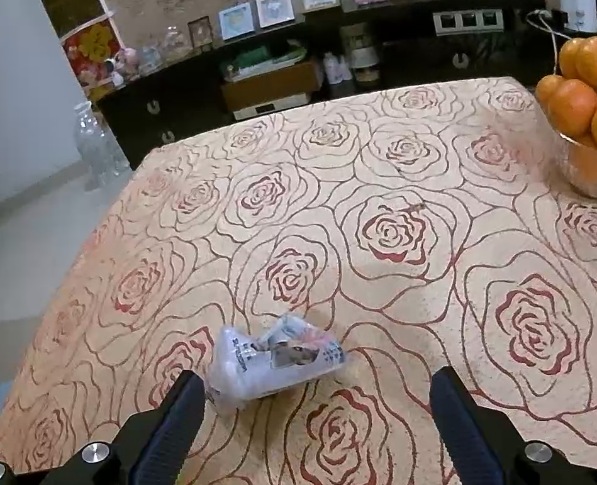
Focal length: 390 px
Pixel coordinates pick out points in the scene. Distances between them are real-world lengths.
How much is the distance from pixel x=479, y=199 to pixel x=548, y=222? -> approximately 2.7 inches
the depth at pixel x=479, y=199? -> approximately 12.8 inches
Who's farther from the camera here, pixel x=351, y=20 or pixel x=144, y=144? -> pixel x=144, y=144
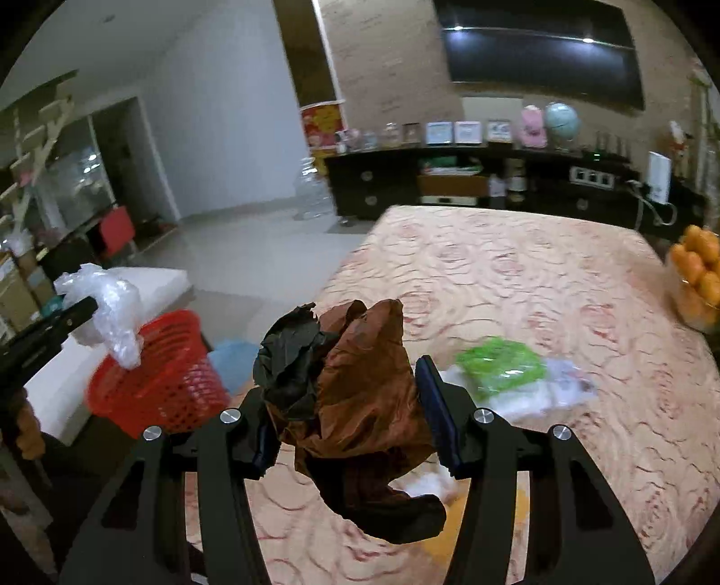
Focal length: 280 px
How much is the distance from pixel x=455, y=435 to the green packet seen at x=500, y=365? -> approximately 5.8 inches
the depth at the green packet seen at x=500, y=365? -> approximately 7.4 inches
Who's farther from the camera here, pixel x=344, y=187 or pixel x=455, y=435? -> pixel x=344, y=187
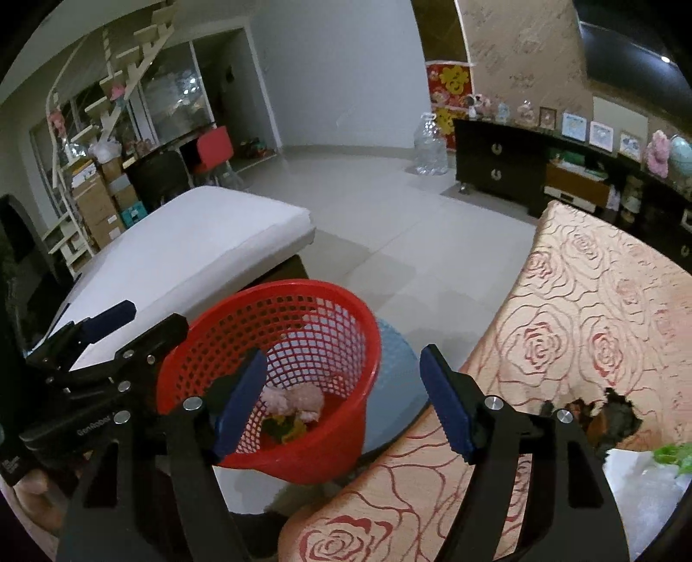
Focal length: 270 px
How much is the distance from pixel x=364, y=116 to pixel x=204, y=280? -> approximately 89.2 inches
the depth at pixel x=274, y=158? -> approximately 124.6 inches
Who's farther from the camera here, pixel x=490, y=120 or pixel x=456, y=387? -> pixel x=490, y=120
